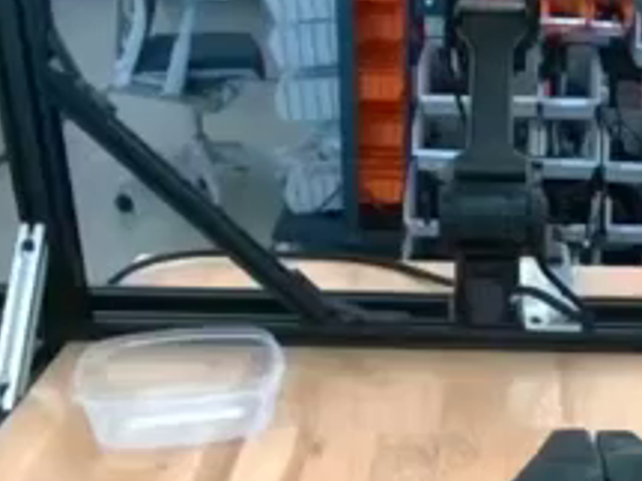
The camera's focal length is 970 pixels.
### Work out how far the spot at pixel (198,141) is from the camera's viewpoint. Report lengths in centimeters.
Close to 328.3 centimeters.

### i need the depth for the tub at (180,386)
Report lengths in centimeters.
About 76.9 centimeters from the camera.

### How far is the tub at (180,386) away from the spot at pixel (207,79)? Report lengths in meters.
approx 2.553 meters

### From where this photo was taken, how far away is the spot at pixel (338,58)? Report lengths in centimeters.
Roughly 264.9 centimeters.

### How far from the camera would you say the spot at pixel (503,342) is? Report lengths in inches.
The depth is 31.4 inches.

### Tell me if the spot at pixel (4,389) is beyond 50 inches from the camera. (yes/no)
No

